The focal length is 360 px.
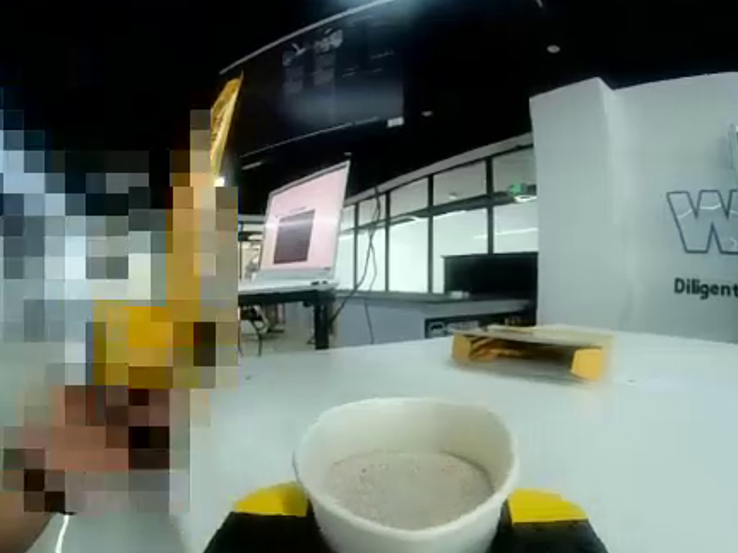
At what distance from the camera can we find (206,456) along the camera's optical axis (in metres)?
0.234

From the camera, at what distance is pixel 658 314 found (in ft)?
6.374

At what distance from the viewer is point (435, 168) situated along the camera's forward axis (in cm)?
468.3

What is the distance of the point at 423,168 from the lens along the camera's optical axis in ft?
16.021

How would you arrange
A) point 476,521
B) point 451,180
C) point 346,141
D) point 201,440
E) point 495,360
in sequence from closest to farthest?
point 476,521 → point 201,440 → point 495,360 → point 346,141 → point 451,180

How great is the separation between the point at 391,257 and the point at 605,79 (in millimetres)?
3910

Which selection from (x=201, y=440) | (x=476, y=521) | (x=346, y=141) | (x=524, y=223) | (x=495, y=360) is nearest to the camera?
(x=476, y=521)

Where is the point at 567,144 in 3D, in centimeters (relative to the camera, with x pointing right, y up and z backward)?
(152.8, 109.8, -243.1)

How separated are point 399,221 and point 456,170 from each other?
125.8cm

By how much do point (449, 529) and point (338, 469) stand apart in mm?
45

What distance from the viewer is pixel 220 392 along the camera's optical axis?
1.307 feet

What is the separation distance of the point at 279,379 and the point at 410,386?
7.01 inches

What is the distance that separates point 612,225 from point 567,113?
100.2 centimetres

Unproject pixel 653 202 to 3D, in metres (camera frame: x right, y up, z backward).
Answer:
(2.008, 0.606, -1.984)

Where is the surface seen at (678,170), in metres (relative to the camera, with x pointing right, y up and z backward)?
(2.143, 0.850, -1.790)

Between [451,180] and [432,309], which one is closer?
[432,309]

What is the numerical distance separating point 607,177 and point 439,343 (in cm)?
230.9

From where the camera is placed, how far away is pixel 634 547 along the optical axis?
10.4cm

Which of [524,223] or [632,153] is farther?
[524,223]

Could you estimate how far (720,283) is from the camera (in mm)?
1543

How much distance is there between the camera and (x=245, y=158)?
32.82 inches

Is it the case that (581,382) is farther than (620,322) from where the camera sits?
No

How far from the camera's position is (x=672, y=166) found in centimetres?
183.6
